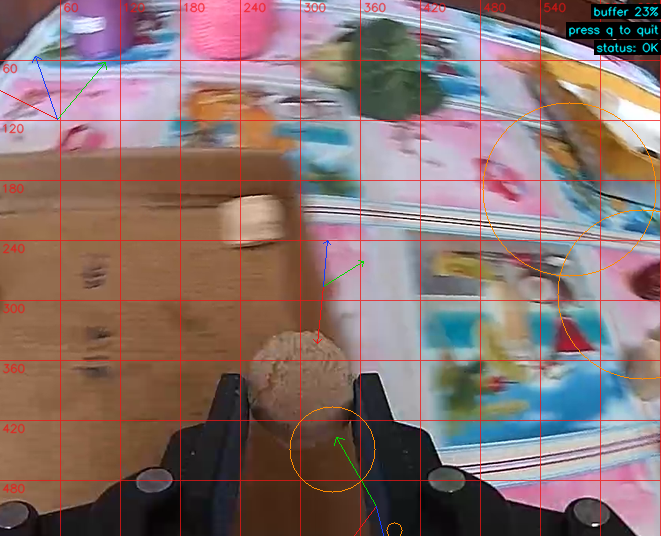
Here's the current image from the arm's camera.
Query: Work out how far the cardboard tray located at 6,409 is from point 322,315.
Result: Between the cardboard tray located at 6,409 and point 322,315, the distance is 14.0 centimetres.
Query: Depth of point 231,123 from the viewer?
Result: Point 231,123 lies at roughly 31.4 centimetres from the camera.
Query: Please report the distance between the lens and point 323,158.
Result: Point 323,158 has a depth from the camera of 30.5 centimetres.
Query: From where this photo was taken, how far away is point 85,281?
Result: The range from the camera to point 85,281 is 21.0 centimetres.
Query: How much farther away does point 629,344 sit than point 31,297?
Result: Along the depth axis, point 629,344 lies beyond point 31,297 by 5.6 centimetres.
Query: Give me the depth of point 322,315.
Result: Point 322,315 is at a depth of 19.0 centimetres.
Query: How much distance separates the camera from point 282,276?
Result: From the viewpoint of this photo, point 282,276 is 23.6 centimetres away.
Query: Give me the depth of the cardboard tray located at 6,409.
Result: The depth at the cardboard tray located at 6,409 is 16.2 centimetres.
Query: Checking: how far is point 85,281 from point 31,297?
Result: From point 85,281 to point 31,297 it is 2.9 centimetres.
